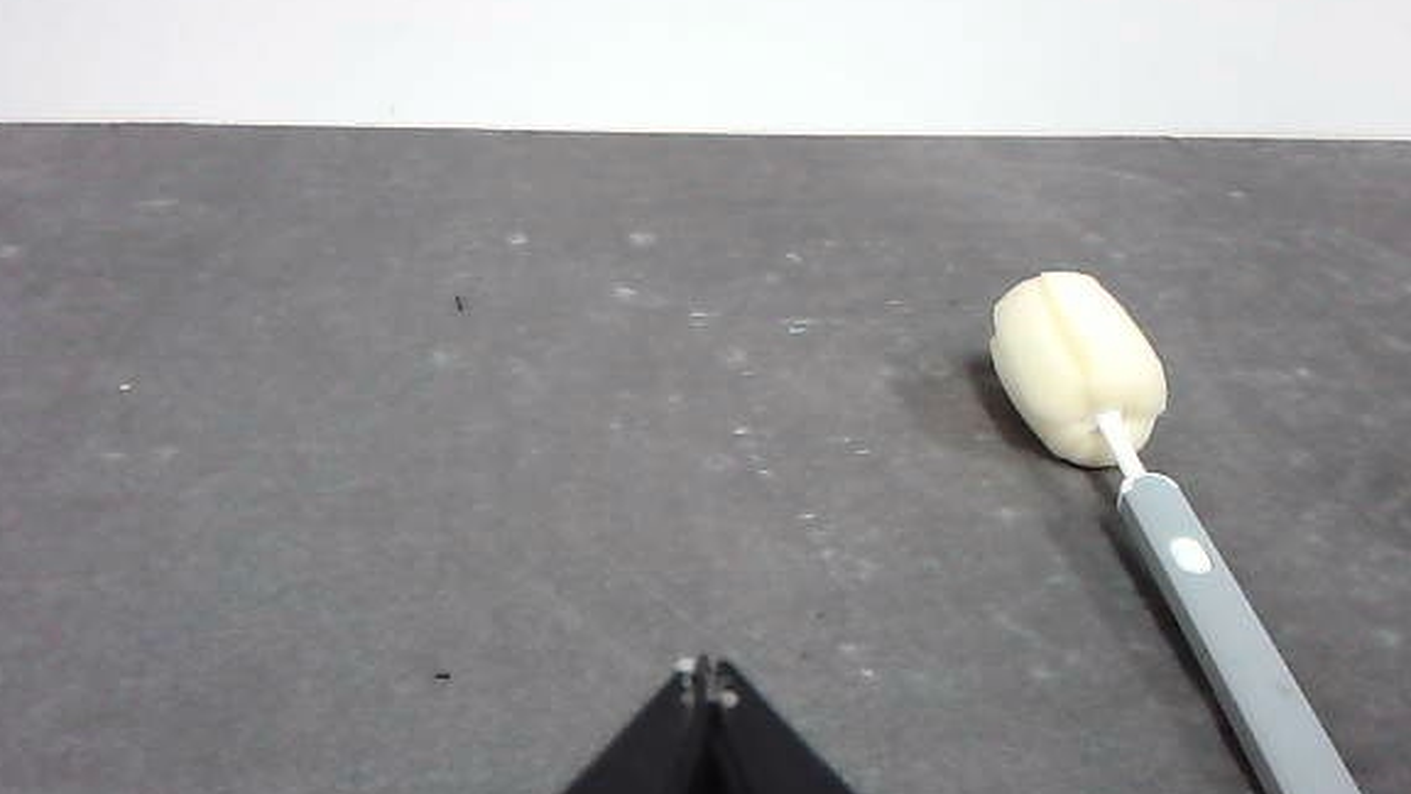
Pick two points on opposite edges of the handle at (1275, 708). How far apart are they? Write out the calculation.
Real size ≈ 1.9 cm
Endpoints: (1234, 731), (1301, 695)
Size in the image = √((1301 − 1234)² + (731 − 695)²) = 76 px
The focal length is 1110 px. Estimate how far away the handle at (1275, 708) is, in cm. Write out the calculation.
Distance from the camera = focal length × real size ÷ size in the image = 1110 × 1.9 ÷ 76 = 27.8 cm
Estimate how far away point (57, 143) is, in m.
0.657
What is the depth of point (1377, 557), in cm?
38.2
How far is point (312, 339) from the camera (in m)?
0.468
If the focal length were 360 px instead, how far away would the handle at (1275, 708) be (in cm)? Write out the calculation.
Distance from the camera = focal length × real size ÷ size in the image = 360 × 1.9 ÷ 76 = 9.0 cm
